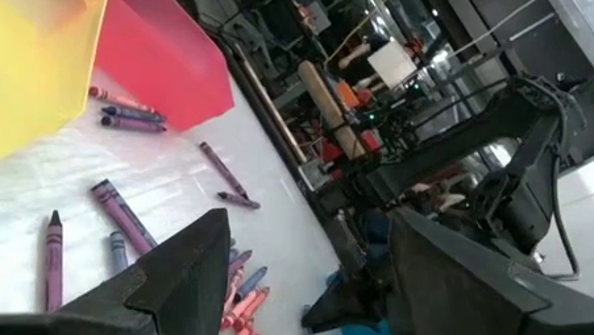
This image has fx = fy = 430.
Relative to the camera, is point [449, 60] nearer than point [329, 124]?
Nope.
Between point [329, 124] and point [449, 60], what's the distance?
Looks like 219.1 centimeters.
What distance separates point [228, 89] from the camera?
It's 50.4 centimeters away.
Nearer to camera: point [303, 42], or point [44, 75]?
Point [44, 75] is closest.
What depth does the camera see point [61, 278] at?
Roughly 23.8 centimeters.
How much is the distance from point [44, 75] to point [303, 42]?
Looks like 373.2 centimeters.
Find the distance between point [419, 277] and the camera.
I'd estimate 9.0 centimeters.
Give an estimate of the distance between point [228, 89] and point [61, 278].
31.5 centimeters
